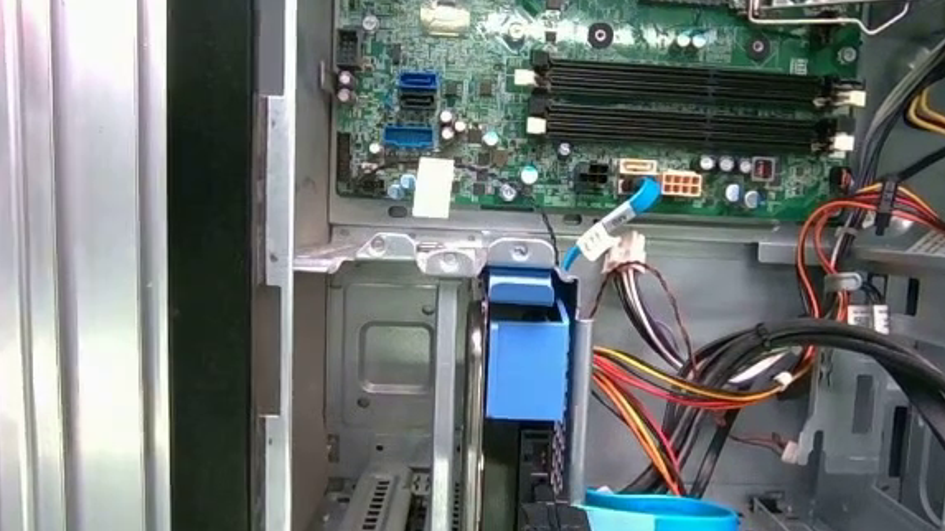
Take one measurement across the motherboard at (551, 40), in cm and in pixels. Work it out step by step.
Real span ≈ 24.1 cm
Edges: (337, 33), (858, 50)
Span in pixels = √((858 − 337)² + (50 − 33)²) = 521 px
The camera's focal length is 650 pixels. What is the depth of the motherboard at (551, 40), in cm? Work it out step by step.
Distance = focal length × real span / span in pixels = 650 × 24.1 / 521 = 30.1 cm
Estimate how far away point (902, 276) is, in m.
0.270
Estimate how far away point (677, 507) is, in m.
0.184
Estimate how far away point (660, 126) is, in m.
0.299
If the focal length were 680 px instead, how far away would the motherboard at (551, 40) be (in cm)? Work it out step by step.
Distance = focal length × real span / span in pixels = 680 × 24.1 / 521 = 31.5 cm
